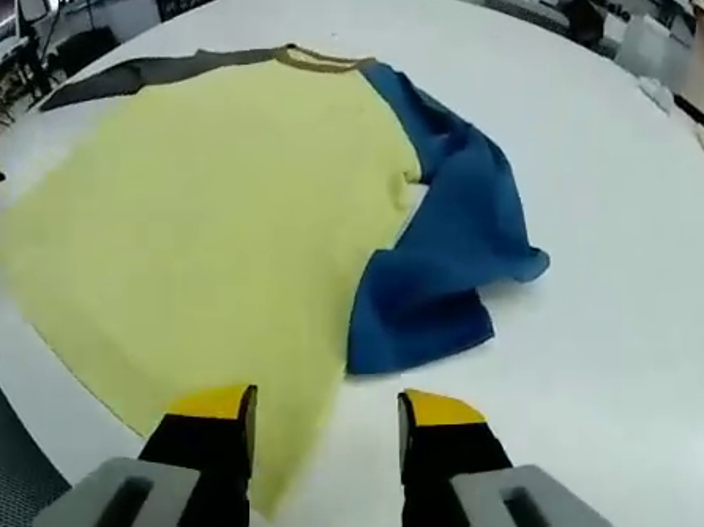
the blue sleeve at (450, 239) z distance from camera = 21.3 cm
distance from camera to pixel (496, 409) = 16.1 cm
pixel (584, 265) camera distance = 21.8 cm
